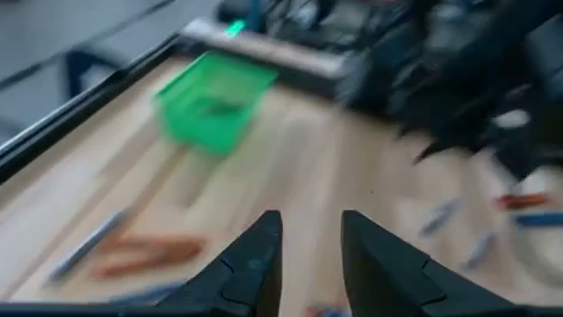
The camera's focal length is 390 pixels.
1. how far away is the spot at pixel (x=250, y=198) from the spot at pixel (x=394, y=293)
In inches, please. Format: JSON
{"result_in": 14.8}
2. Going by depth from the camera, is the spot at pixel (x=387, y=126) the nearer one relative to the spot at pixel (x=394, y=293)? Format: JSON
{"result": false}
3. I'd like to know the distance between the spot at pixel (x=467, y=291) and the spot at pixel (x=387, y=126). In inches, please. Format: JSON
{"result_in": 23.5}
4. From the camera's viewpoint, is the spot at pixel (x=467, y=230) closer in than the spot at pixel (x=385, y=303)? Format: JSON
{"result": false}
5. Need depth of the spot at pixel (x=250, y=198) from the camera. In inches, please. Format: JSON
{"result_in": 17.2}
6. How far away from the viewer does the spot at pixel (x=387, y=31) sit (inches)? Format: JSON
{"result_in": 22.3}
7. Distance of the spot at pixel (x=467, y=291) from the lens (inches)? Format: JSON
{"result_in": 2.4}
